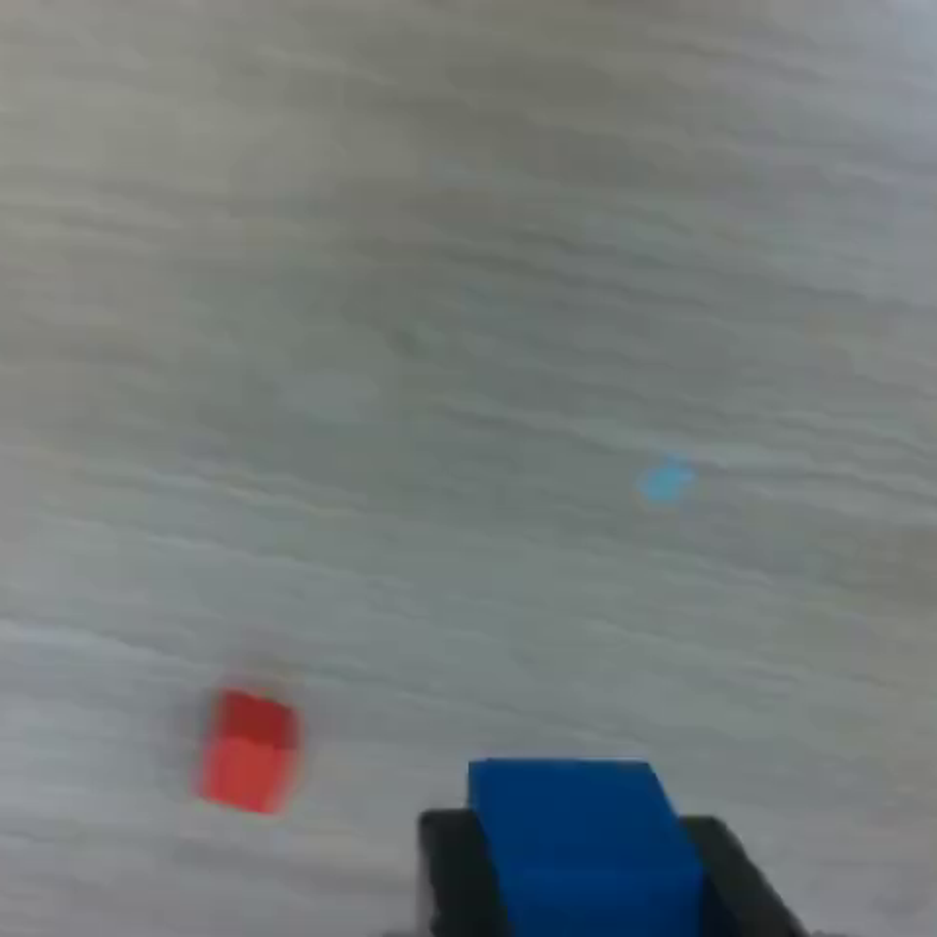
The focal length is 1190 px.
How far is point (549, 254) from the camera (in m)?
0.33
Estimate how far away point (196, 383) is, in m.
0.34
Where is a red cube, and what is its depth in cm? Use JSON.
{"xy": [250, 750], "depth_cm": 36.5}
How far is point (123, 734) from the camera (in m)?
0.39
